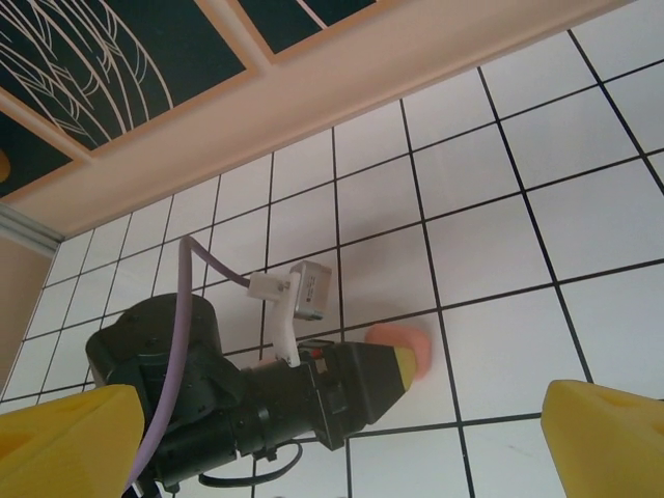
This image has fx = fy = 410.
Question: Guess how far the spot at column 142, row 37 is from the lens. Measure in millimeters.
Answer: Roughly 495 mm.

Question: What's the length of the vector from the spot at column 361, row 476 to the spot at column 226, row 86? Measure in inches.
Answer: Roughly 19.5 in.

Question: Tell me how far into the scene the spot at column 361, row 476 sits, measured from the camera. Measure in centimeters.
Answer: Depth: 34.2 cm.

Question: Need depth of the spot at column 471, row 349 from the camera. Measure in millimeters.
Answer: The depth is 349 mm.

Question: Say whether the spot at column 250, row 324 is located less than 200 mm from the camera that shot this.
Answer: No.

